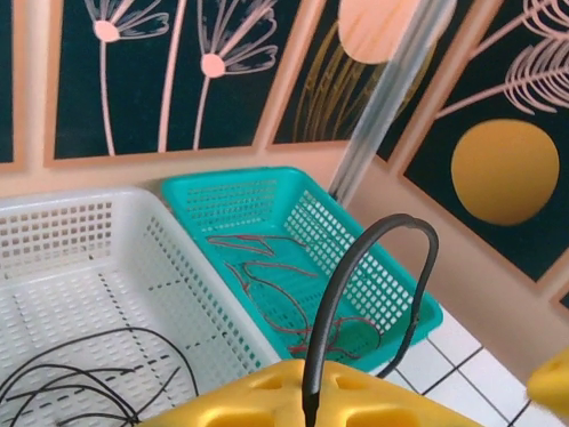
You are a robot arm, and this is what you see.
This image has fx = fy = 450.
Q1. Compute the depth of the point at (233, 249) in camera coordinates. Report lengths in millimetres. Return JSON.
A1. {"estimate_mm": 704}

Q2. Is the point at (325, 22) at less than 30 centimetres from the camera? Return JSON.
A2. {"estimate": false}

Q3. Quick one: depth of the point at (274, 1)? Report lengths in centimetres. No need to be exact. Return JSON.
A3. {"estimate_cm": 60}

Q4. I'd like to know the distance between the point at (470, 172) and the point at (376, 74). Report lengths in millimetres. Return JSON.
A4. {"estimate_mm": 246}

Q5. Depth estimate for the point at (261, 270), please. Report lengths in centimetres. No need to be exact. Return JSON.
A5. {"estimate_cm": 69}

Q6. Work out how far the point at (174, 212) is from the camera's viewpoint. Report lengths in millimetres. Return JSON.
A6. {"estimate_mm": 579}

